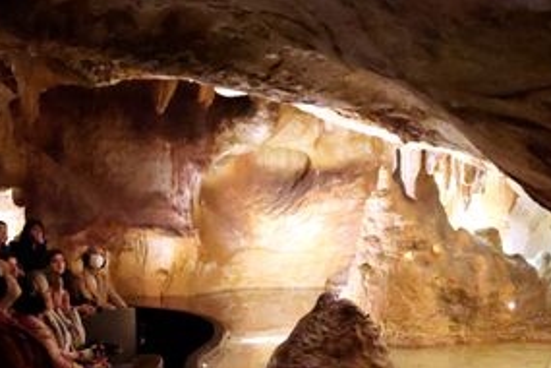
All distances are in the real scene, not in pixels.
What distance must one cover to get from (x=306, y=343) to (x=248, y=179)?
8.33 meters

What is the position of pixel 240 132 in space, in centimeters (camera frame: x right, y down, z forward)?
(-60, -85, 1293)

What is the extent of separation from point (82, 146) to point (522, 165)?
9.06 metres

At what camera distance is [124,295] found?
13.6 m

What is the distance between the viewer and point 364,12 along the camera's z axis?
3.61 meters

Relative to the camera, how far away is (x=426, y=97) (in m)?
4.37

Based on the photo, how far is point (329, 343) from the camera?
7.01 m

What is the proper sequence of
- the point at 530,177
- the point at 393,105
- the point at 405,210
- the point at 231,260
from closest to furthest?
1. the point at 530,177
2. the point at 393,105
3. the point at 405,210
4. the point at 231,260

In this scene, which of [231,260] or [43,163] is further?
[231,260]

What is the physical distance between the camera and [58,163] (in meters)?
12.2

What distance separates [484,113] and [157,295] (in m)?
10.8

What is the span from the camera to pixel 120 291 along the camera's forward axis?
13.5 metres

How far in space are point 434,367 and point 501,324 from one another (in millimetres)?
2097

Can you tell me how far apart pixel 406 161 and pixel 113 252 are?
5135 mm

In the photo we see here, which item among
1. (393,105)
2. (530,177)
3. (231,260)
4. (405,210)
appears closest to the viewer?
(530,177)

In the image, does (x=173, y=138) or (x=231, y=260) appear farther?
(x=231, y=260)

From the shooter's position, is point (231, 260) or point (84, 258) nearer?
point (84, 258)

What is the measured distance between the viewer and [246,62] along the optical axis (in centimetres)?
575

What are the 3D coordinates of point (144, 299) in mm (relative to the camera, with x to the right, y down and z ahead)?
(-2409, 2107, 13773)

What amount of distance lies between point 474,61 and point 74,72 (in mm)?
4976

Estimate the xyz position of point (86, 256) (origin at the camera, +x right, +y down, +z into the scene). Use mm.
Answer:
(-1740, 666, 6898)

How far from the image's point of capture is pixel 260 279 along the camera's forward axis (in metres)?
15.4

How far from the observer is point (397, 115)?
6799 mm
